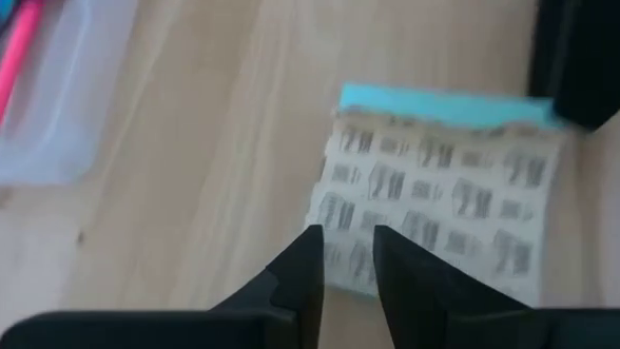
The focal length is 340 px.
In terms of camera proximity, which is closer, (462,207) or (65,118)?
(462,207)

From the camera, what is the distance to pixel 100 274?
135 mm

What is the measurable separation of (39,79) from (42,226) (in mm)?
82

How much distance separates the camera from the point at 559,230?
0.368 feet

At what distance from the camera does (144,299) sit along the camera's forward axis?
12.8cm

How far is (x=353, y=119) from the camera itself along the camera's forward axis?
129 mm

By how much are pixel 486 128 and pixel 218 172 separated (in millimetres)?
103

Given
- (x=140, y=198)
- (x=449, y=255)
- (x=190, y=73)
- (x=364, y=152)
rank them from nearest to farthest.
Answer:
(x=449, y=255) < (x=364, y=152) < (x=140, y=198) < (x=190, y=73)

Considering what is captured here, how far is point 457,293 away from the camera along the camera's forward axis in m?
0.062

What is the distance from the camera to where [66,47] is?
185 millimetres

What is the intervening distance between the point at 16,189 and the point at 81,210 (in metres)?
0.038

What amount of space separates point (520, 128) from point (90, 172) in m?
0.175

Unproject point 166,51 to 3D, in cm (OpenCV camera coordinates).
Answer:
(-7.2, -6.2, 17.4)

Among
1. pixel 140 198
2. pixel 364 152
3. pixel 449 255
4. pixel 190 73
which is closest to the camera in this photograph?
pixel 449 255

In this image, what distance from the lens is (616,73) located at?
7.8cm

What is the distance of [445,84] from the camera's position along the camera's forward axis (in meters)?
0.141

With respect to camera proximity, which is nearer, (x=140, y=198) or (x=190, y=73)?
(x=140, y=198)

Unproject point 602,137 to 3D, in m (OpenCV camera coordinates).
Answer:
(0.107, -0.014, 0.121)

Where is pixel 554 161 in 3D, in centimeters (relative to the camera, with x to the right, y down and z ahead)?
(8.1, -0.4, 11.0)

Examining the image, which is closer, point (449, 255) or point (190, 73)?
point (449, 255)

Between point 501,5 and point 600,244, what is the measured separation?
0.353ft

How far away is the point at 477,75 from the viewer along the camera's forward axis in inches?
5.50

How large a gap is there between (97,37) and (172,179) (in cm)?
7.2
